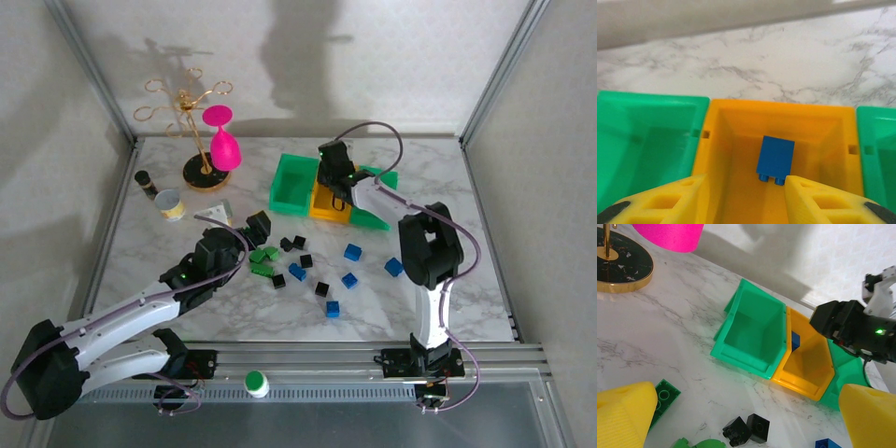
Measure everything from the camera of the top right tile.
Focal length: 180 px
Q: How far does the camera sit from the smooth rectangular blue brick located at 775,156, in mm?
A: 179 mm
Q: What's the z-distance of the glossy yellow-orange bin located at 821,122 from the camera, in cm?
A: 15.5 cm
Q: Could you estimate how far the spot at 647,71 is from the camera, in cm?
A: 29.2 cm
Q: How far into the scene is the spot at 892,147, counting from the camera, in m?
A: 0.188 m
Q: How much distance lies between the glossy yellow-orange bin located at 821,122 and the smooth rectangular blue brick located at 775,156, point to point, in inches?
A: 2.2 in
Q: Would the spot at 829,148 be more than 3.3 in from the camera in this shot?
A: Yes
